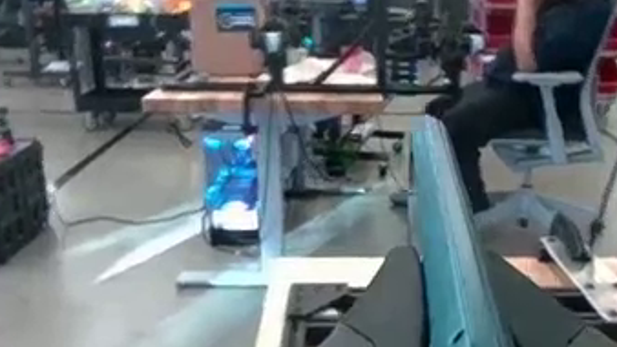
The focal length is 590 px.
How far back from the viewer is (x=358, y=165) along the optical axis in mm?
3325

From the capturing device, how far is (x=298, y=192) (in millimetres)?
3054

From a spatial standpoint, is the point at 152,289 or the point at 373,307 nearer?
the point at 373,307

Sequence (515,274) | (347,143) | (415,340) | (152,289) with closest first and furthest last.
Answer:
(415,340)
(515,274)
(152,289)
(347,143)

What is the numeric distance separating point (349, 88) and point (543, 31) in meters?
0.794

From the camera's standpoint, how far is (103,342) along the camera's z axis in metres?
1.931

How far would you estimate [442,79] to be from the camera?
2.161 meters

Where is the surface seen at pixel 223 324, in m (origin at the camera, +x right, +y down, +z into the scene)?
(-0.271, 0.495, 1.998)

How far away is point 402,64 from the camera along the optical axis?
2.438 metres

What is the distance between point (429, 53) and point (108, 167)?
81.23 inches

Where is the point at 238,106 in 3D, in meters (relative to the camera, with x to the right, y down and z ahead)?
(-0.213, -0.210, 1.904)

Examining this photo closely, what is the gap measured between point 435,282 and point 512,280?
1.3 centimetres

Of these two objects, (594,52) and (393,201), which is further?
(393,201)

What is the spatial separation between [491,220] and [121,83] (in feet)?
8.369

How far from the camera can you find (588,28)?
6.855ft

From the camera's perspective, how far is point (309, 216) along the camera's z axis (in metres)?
2.767

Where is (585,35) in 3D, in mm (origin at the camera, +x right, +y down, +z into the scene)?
(1035, -518, 2093)

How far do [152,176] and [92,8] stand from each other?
1.199m

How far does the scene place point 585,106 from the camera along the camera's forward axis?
2125 mm

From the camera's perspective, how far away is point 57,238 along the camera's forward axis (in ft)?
8.807

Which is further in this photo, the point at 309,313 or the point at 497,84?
the point at 497,84

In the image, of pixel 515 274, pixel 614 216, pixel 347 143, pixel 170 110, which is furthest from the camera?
pixel 347 143

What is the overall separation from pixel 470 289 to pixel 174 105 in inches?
75.07
